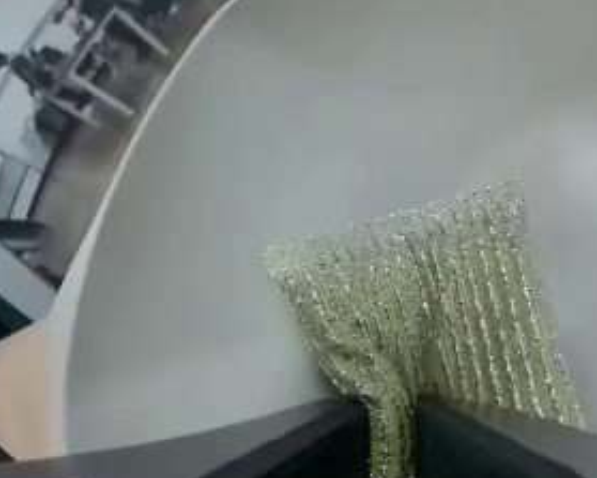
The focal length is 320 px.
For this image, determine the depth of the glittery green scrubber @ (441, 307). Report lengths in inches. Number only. 4.2
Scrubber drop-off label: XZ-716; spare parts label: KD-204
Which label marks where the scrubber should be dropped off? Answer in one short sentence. The scrubber should go to the spot labelled XZ-716.
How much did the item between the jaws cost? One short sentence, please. The photo can't tell me what it cost.
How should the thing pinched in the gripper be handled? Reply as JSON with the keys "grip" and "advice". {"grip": "firm pinch", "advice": "It is soft and bends easily, so keep hold of the bunched part and expect the loose end to fan out."}
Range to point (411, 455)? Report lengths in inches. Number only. 3.7
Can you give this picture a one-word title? Shimmer
